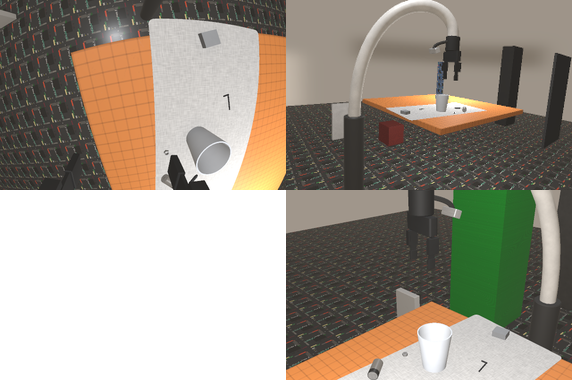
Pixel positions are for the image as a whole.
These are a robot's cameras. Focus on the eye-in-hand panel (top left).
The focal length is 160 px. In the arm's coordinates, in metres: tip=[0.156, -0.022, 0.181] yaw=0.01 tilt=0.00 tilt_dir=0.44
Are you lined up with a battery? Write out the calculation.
Battery: at (166, 180)
Spot straight below the gripper: (125, 104)
Gap right in the image ≈ 0.112 m
Gap up in the image ≈ -0.201 m
Image right, in the arm's axes = (cos(yaw), sin(yaw)) = (cos(0.01), sin(0.01)) = (1.000, 0.010)
Image up, in the arm's axes = (-sin(yaw), cos(yaw)) = (-0.010, 1.000)
Move = gap right × image right + gap up × image up = 0.112 × (1.000, 0.010) + (-0.201) × (-0.010, 1.000) = (0.114, -0.200) m
Target = tip + move = (0.156, -0.022) + (0.114, -0.200) = (0.270, -0.222) m
Length of the move = √(0.114² + (-0.200)²) = 0.230 m
Lined up (within 0.02 m)? 0.230 ≥ 0.02, so no
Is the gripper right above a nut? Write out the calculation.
Nut: at (166, 154)
Spot straight below the gripper: (125, 104)
Gap right in the image ≈ 0.106 m
Gap up in the image ≈ -0.127 m
Image right, in the arm's axes = (cos(yaw), sin(yaw)) = (cos(0.01), sin(0.01)) = (1.000, 0.010)
Image up, in the arm's axes = (-sin(yaw), cos(yaw)) = (-0.010, 1.000)
Move = gap right × image right + gap up × image up = 0.106 × (1.000, 0.010) + (-0.127) × (-0.010, 1.000) = (0.107, -0.126) m
Target = tip + move = (0.156, -0.022) + (0.107, -0.126) = (0.263, -0.148) m
Length of the move = √(0.107² + (-0.126)²) = 0.165 m
Lined up (within 0.02 m)? 0.165 ≥ 0.02, so no
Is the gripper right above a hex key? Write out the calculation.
Hex key: at (228, 100)
Spot straight below the gripper: (125, 104)
Gap right in the image ≈ 0.254 m
Gap up in the image ≈ 0.019 m
Image right, in the arm's axes = (cos(yaw), sin(yaw)) = (cos(0.01), sin(0.01)) = (1.000, 0.010)
Image up, in the arm's axes = (-sin(yaw), cos(yaw)) = (-0.010, 1.000)
Move = gap right × image right + gap up × image up = 0.254 × (1.000, 0.010) + 0.019 × (-0.010, 1.000) = (0.254, 0.022) m
Target = tip + move = (0.156, -0.022) + (0.254, 0.022) = (0.410, 0.000) m
Length of the move = √(0.254² + 0.022²) = 0.255 m
Lined up (within 0.02 m)? 0.255 ≥ 0.02, so no
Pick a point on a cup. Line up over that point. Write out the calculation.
Cup: at (211, 154)
Spot straight below the gripper: (125, 104)
Gap right in the image ≈ 0.206 m
Gap up in the image ≈ -0.104 m
Image right, in the arm's axes = (cos(yaw), sin(yaw)) = (cos(0.01), sin(0.01)) = (1.000, 0.010)
Image up, in the arm's axes = (-sin(yaw), cos(yaw)) = (-0.010, 1.000)
Move = gap right × image right + gap up × image up = 0.206 × (1.000, 0.010) + (-0.104) × (-0.010, 1.000) = (0.207, -0.102) m
Target = tip + move = (0.156, -0.022) + (0.207, -0.102) = (0.363, -0.124) m
Length of the move = √(0.207² + (-0.102)²) = 0.231 m
Lined up to begin with (within 0.02 m)? 0.231 ≥ 0.02, so no
